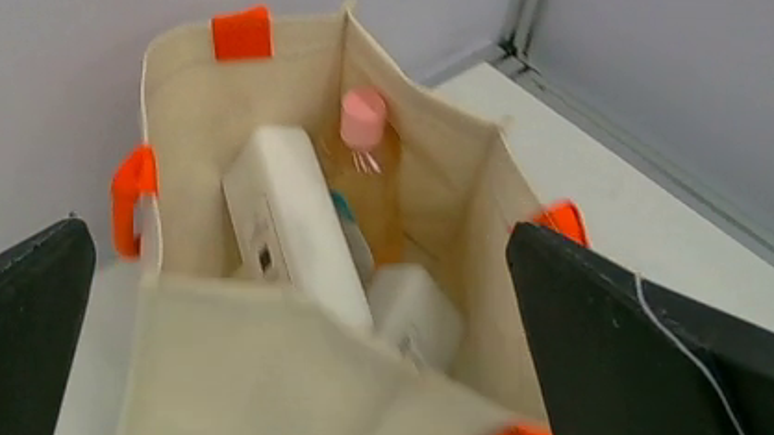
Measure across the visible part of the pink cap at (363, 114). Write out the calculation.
Real size ≈ 4.3 cm
Edges: (363, 87), (363, 149)
Size in the image = 149 - 87 = 62 px
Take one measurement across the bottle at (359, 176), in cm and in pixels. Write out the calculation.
Real size ≈ 5.6 cm
Edges: (327, 177), (399, 176)
Size in the image = √((399 - 327)² + (177 - 176)²) = 72 px
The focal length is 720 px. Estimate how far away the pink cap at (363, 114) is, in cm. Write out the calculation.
Depth = focal length · real size / size in the image = 720 · 4.3 / 62 = 49.9 cm
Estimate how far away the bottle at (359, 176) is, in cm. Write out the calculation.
Depth = focal length · real size / size in the image = 720 · 5.6 / 72 = 56.0 cm
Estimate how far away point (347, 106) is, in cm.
50.9
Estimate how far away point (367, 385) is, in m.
0.356
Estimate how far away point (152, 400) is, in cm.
41.1
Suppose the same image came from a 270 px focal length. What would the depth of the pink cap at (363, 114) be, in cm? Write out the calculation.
Depth = focal length · real size / size in the image = 270 · 4.3 / 62 = 18.7 cm
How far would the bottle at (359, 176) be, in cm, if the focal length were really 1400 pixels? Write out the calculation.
Depth = focal length · real size / size in the image = 1400 · 5.6 / 72 = 108.9 cm
